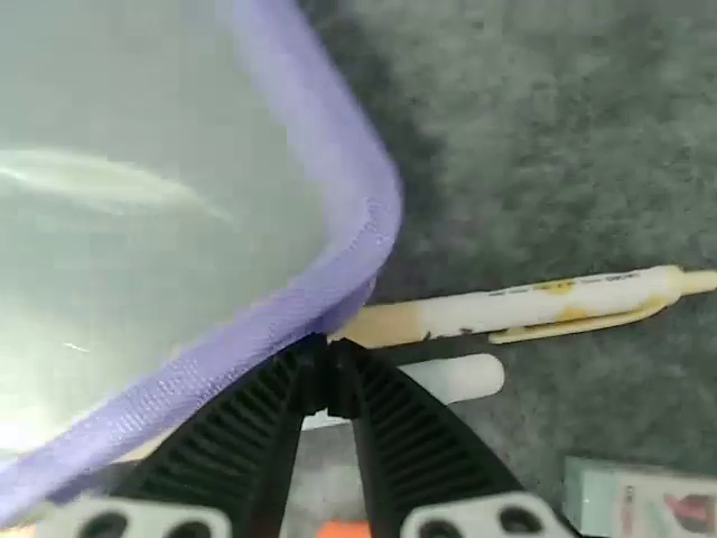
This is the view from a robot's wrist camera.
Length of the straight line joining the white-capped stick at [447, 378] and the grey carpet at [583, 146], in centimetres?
Around 8 cm.

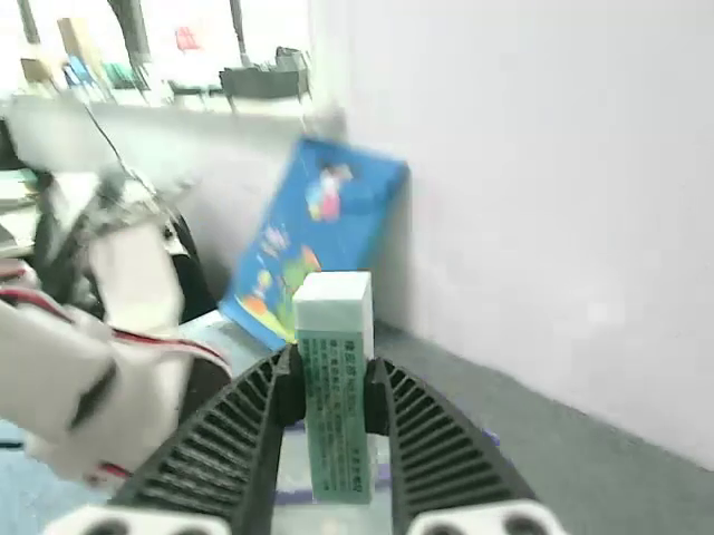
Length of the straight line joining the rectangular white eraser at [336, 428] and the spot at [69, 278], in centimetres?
Around 92 cm.

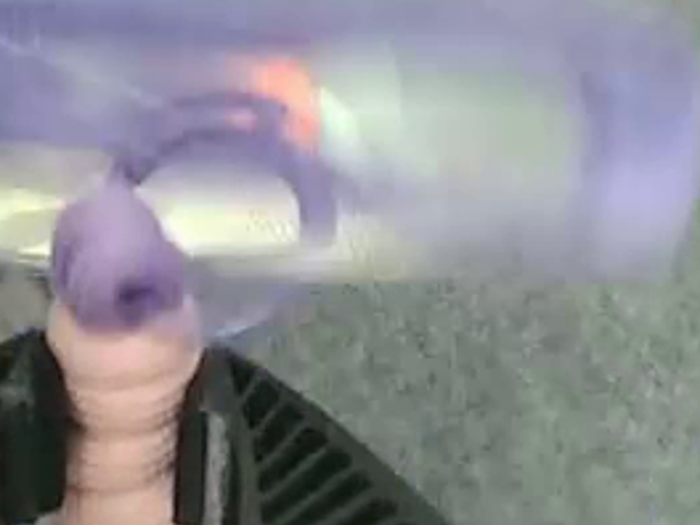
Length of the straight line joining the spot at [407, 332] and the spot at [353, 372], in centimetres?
Around 2 cm.

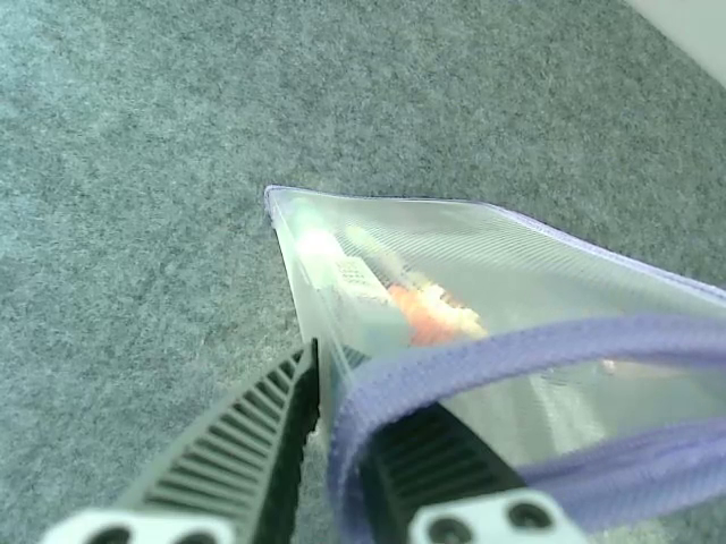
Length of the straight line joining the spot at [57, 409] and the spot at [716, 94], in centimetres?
Around 49 cm.

